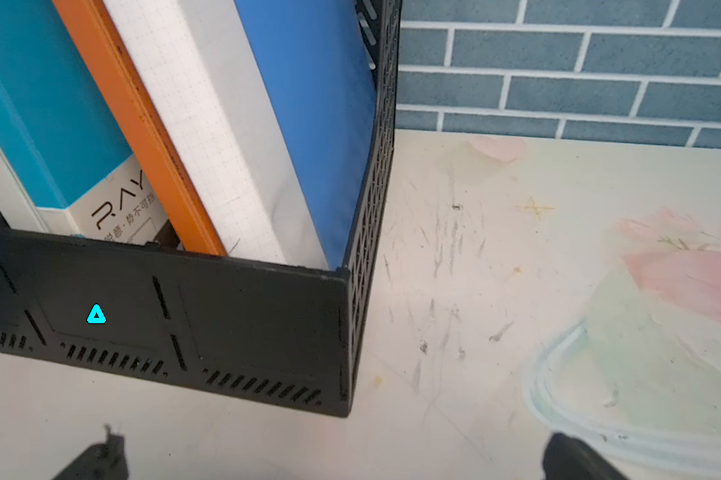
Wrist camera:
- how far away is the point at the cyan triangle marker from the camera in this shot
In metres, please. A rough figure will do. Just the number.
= 0.22
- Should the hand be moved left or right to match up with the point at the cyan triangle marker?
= left
